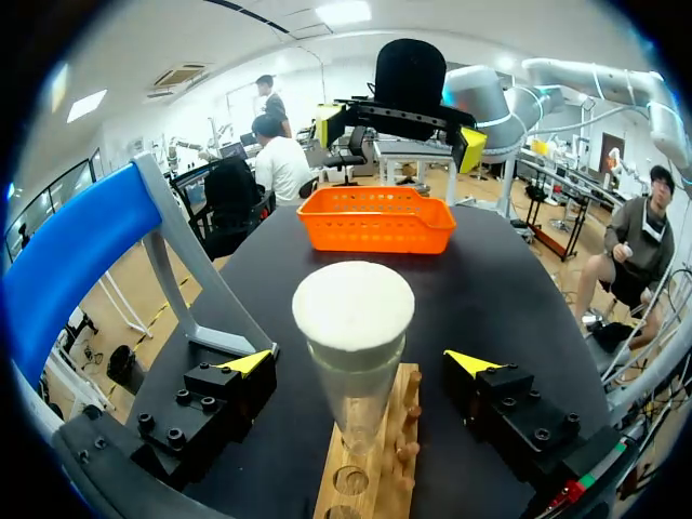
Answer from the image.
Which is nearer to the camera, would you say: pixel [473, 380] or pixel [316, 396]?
pixel [473, 380]

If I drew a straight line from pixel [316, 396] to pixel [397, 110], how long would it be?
0.31 m

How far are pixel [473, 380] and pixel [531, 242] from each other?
2.49 m

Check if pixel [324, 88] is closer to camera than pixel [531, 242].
no

